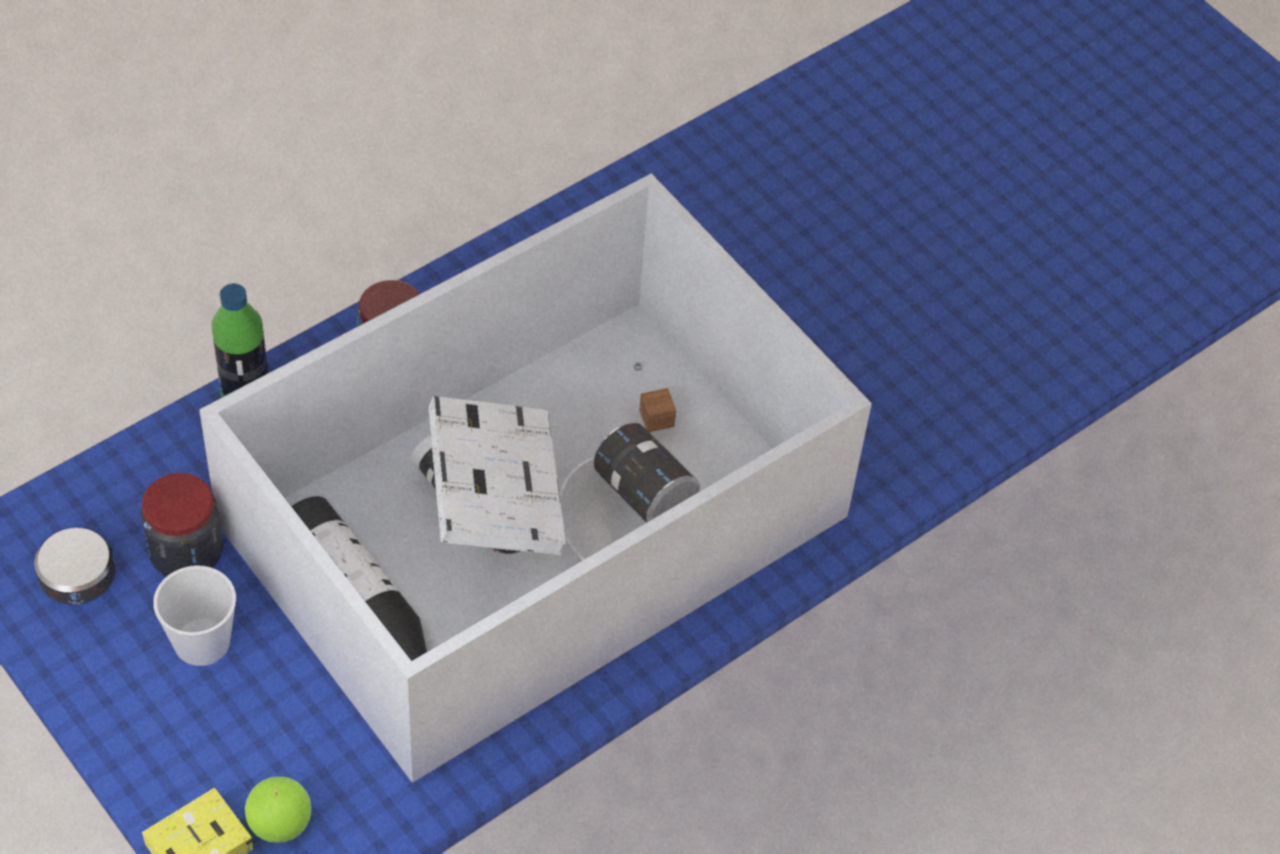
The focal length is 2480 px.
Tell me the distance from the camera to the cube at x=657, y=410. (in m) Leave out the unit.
2.89
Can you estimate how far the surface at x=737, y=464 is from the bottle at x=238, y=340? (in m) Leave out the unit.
0.59
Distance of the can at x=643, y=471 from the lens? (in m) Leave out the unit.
2.74
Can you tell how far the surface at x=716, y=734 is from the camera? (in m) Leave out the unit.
3.38
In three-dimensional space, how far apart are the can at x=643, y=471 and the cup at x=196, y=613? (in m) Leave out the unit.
0.52
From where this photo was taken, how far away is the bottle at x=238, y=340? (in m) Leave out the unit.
2.80
